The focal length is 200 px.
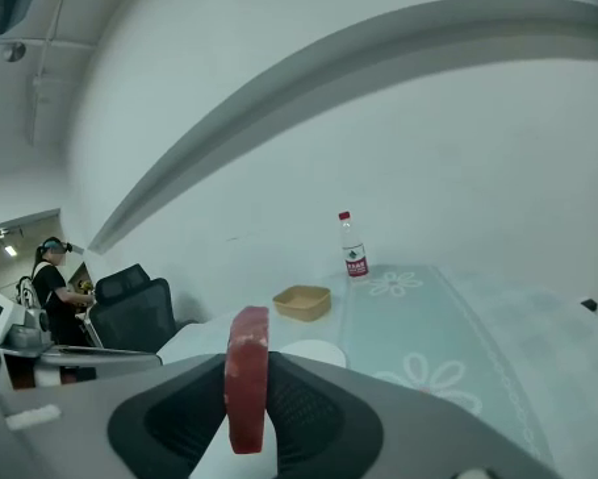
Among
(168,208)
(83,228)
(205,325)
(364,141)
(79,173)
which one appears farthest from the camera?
(83,228)

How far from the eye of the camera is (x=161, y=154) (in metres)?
0.802

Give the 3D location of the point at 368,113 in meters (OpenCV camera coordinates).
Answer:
(0.253, -0.429, 0.644)

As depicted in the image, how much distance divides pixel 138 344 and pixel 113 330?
0.186 meters

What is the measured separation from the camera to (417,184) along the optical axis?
2.116ft

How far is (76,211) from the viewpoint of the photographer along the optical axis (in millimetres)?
1603

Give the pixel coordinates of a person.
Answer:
(61, 278)

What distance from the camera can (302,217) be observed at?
813mm

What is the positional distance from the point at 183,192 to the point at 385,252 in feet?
3.515

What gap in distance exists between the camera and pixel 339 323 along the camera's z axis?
0.454 metres

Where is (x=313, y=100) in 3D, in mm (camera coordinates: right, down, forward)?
(73, -518, 691)

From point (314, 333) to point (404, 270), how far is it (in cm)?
38.4

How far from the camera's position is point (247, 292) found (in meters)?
1.008

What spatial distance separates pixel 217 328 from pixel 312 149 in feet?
2.363

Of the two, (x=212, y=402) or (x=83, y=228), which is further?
(x=83, y=228)

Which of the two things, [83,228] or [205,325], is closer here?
[205,325]

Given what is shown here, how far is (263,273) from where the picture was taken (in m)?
0.940

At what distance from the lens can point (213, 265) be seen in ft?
3.468
